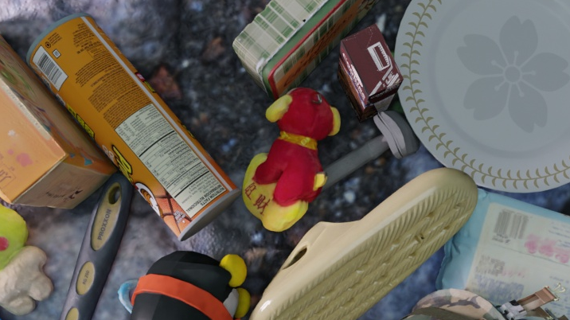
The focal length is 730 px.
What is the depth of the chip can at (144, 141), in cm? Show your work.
Opposite edges: (49, 27), (214, 219)
Physical span across the view ≈ 23.7 cm
Span in the image = √((214 - 49)² + (219 - 27)²) = 253 px
Distance from the camera = focal length · physical span / span in the image = 730 · 23.7 / 253 = 68.4 cm
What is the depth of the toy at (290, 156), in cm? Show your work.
Opposite edges: (315, 90), (268, 229)
Physical span across the view ≈ 13.7 cm
Span in the image = √((315 - 268)² + (229 - 90)²) = 147 px
Distance from the camera = focal length · physical span / span in the image = 730 · 13.7 / 147 = 68.0 cm
